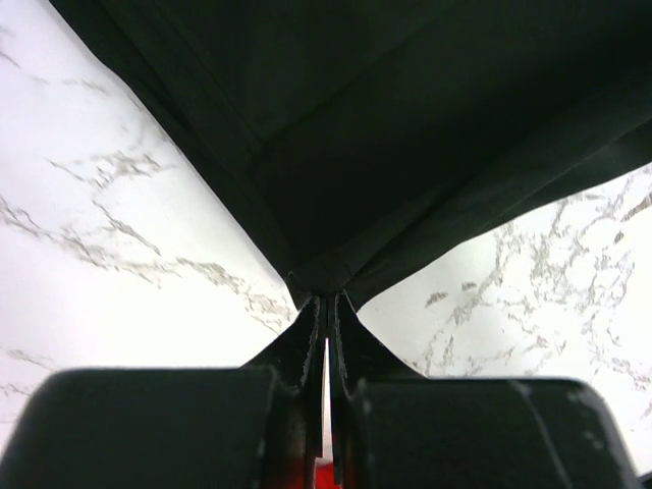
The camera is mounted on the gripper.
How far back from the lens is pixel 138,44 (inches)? 6.0 in or so.
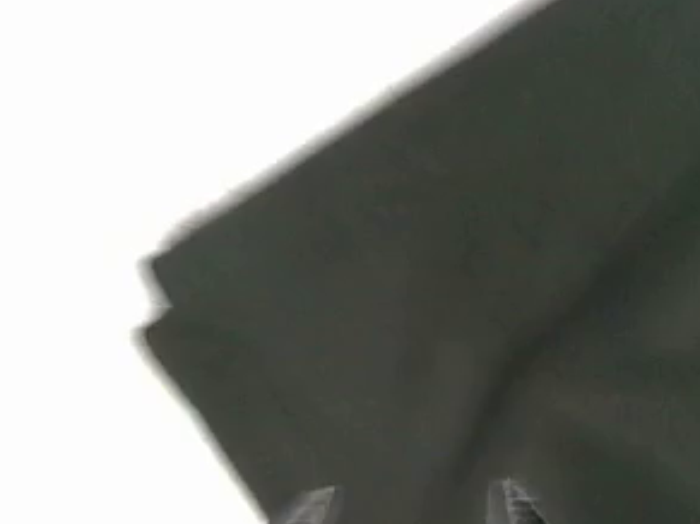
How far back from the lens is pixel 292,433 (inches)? 8.8 in or so.
